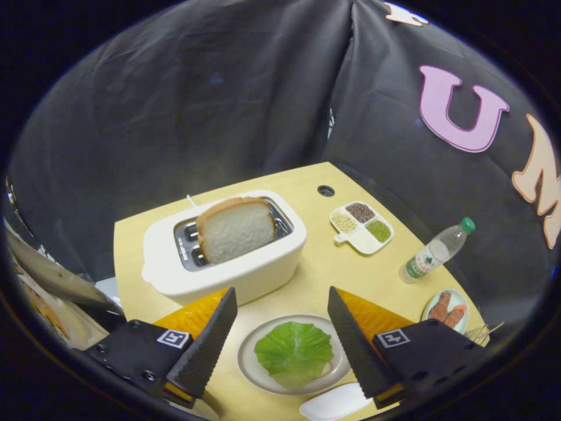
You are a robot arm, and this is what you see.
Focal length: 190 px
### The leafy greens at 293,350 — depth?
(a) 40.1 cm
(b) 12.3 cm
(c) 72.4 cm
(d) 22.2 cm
(d)

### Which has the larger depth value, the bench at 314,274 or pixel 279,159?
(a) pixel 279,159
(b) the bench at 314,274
(a)

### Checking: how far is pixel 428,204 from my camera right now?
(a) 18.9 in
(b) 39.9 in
(a)

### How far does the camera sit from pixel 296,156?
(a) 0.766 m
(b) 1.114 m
(a)

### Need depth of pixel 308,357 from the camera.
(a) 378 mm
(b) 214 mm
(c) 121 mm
(b)

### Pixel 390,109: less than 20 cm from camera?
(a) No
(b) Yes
(a)

